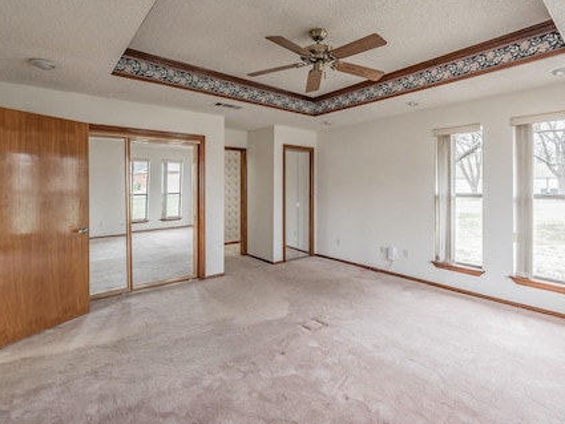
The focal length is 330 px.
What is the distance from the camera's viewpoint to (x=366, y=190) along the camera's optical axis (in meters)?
5.29

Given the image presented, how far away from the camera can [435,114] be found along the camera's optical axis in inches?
166

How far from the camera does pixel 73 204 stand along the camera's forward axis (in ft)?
11.7

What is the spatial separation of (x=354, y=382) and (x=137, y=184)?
5.75 metres

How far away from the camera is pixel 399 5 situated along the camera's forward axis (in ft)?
7.27

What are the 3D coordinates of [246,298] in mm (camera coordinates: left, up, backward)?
(404, -1028, -4105)

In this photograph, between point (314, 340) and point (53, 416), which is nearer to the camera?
point (53, 416)

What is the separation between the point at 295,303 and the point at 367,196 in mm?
2287

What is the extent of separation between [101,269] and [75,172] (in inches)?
71.5

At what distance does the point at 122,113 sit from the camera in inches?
164

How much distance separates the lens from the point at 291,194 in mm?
6812

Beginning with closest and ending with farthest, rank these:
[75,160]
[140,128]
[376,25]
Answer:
[376,25], [75,160], [140,128]

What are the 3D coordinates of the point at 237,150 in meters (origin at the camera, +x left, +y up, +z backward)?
(0.82, 1.18, -6.32)

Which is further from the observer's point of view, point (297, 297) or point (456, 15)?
point (297, 297)

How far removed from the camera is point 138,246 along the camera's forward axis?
6340 mm

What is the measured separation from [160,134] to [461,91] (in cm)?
372

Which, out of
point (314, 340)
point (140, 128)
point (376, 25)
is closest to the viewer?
point (376, 25)

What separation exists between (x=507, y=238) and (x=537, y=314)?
834mm

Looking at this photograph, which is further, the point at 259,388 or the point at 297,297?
the point at 297,297

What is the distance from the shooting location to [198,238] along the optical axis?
487cm

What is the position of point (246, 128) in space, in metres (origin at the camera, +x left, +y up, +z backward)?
(0.61, 1.52, -5.97)

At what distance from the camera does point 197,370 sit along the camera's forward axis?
2.59m

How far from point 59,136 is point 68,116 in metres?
0.59
